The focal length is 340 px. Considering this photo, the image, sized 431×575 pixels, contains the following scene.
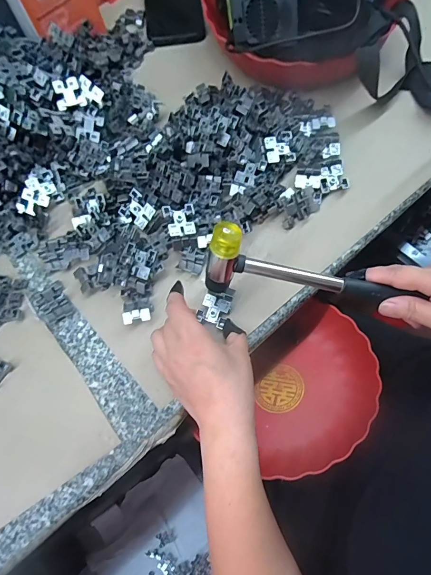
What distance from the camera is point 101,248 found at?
41.2cm

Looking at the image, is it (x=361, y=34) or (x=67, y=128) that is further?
(x=67, y=128)

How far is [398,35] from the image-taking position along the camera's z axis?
0.466 metres

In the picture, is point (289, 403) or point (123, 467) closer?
point (123, 467)

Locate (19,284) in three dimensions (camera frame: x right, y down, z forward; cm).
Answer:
(-21.3, 0.8, 41.7)

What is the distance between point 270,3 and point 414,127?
0.217m

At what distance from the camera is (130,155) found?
43.7cm

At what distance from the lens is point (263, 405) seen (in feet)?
1.457

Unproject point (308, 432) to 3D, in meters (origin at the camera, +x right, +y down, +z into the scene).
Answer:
(0.125, 0.196, 0.412)

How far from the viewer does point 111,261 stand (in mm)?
387

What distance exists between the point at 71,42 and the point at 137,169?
0.189 meters

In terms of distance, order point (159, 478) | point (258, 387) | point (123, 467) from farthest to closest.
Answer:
point (159, 478) > point (258, 387) > point (123, 467)

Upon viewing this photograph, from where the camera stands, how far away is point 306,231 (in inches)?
16.08

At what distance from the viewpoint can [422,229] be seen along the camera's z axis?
24.98 inches

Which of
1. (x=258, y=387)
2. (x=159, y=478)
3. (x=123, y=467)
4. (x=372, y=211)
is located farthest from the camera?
(x=159, y=478)

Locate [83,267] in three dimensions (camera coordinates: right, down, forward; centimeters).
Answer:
(-13.8, -1.2, 40.4)

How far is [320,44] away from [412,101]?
0.465 feet

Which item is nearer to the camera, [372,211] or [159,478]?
[372,211]

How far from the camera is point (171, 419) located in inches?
13.00

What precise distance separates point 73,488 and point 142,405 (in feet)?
0.324

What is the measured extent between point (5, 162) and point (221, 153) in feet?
0.786

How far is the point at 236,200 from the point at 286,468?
319 mm

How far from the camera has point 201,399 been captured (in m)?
0.275
